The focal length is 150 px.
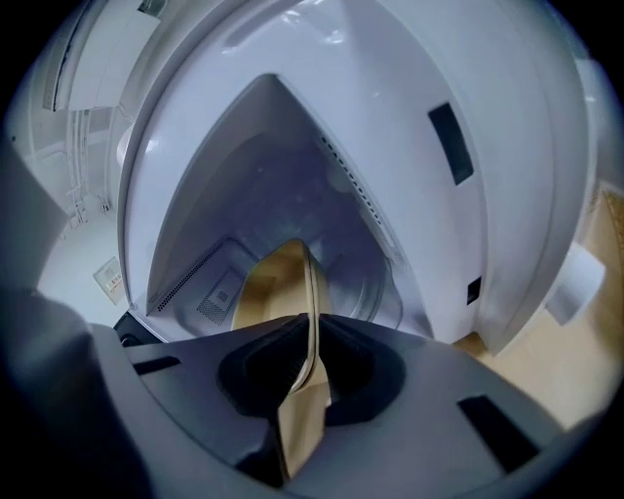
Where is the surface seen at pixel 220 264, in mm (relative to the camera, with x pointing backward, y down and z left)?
(-311, 44, 220)

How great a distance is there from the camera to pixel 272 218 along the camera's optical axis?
1.103 ft

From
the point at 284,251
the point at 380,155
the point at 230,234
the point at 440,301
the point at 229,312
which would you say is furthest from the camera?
the point at 230,234

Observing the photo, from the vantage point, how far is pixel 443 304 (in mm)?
65

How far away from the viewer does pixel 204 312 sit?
22.9 cm

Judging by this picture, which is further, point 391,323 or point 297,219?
point 297,219

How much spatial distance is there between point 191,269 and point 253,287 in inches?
5.65

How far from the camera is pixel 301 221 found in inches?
13.18

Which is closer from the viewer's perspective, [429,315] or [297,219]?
[429,315]

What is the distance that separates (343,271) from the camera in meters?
0.242

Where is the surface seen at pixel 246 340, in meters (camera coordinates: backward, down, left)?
(-0.064, 0.048, 0.035)

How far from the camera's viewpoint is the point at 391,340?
0.064 m

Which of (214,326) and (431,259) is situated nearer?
(431,259)

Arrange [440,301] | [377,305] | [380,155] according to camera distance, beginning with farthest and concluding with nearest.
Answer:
[377,305], [440,301], [380,155]

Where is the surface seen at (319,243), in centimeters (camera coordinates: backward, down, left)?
(-35.2, -0.7, -1.2)

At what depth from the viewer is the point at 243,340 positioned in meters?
0.064

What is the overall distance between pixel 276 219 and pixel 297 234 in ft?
0.203

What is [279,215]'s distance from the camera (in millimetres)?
331

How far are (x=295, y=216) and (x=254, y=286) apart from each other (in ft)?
0.598

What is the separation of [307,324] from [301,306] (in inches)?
2.35

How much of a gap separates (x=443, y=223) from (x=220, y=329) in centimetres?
34.6

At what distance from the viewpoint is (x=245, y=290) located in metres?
0.193

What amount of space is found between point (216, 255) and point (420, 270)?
368mm
